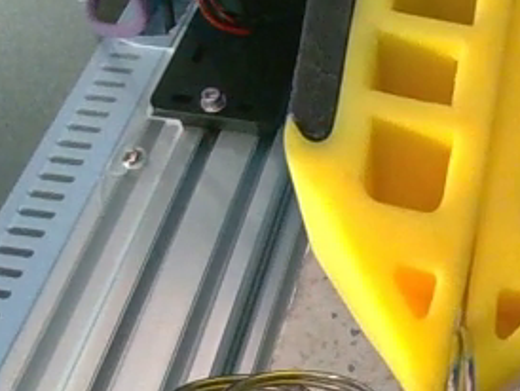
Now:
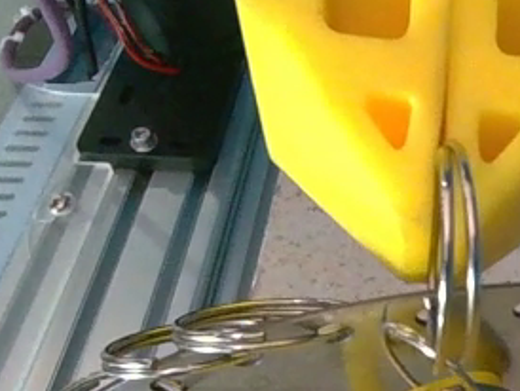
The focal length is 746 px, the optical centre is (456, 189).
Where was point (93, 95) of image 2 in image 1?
[169, 50]
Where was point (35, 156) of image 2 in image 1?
[112, 107]
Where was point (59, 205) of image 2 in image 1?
[131, 159]
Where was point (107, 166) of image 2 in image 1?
[177, 122]
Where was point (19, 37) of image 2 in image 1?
out of view
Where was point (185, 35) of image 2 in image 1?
out of view
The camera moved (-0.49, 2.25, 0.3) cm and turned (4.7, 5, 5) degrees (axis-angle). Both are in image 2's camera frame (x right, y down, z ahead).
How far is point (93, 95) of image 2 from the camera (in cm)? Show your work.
In image 1: (169, 50)
Lens distortion: small
With the camera's turn undone = (169, 50) rotated by (-4.7, -5, -5) degrees = (86, 137)
Disparity in y = 137 − 95 = 42 px
Pixels from centre = 137 − 189 = -52 px
Depth = (focal length × move down − pixels from centre × move ahead) ÷ disparity = (746 × 2.25 − (-52) × 0.3) ÷ 42 = (1678.5 − (-15.6)) ÷ 42 = 1694.1 ÷ 42 = 40.3 cm
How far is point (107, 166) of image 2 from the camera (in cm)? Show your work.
In image 1: (177, 122)
Lens distortion: small
With the camera's turn undone = (177, 122) rotated by (-4.7, -5, -5) degrees = (99, 210)
Disparity in y = 210 − 166 = 44 px
Pixels from centre = 210 − 189 = 21 px
Depth = (focal length × move down − pixels from centre × move ahead) ÷ disparity = (746 × 2.25 − 21 × 0.3) ÷ 44 = (1678.5 − 6.3) ÷ 44 = 1672.2 ÷ 44 = 38.0 cm
